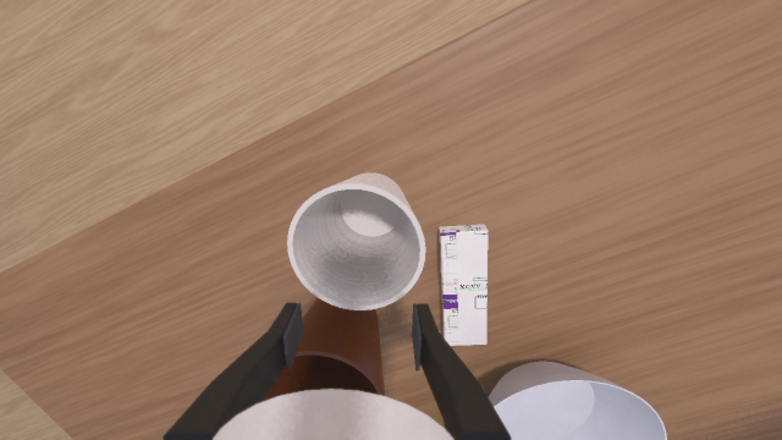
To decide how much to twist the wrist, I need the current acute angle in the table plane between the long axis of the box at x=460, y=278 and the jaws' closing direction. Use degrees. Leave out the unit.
84

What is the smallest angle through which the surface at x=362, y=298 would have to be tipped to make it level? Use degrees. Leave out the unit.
81

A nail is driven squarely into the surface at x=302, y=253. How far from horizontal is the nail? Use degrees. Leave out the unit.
8

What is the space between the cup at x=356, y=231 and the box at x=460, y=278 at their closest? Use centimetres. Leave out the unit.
2.6

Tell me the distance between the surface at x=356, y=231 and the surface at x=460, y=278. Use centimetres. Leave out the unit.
8.9

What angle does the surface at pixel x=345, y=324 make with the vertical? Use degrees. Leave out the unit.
8

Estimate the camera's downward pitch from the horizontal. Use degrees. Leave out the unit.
70

